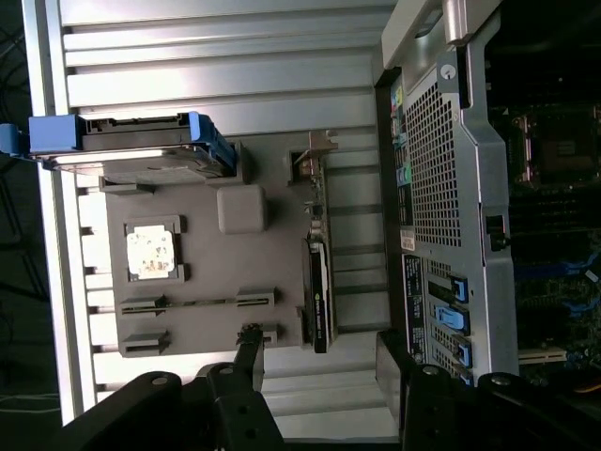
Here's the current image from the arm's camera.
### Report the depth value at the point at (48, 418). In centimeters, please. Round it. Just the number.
120

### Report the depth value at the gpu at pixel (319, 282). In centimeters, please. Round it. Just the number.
29

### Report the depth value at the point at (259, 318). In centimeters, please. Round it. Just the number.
36

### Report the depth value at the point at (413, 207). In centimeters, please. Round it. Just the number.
31

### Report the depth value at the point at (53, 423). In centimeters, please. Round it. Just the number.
120

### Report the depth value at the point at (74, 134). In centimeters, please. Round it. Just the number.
20

